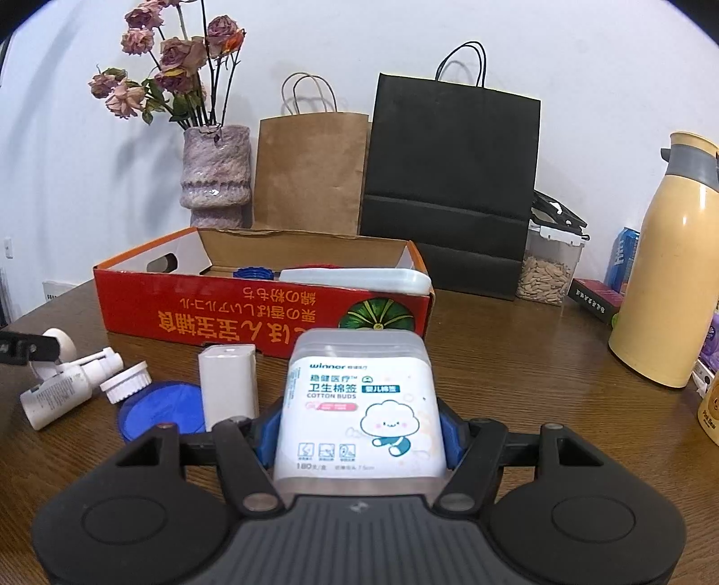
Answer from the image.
closer to camera: pixel (x=218, y=234) or the open red cardboard box at (x=265, y=311)? The open red cardboard box at (x=265, y=311) is closest.
Range to pixel (x=405, y=308) in inches? A rough figure will do. Estimated at 10 in.
How much more distant from the viewpoint is pixel (x=327, y=103) than pixel (x=557, y=430) in inches? A rough figure will do. 17 in behind.
Tell me the distance from the viewpoint to the white label at (x=357, y=405). Use inches. A rough figure will do. 4 in, roughly.
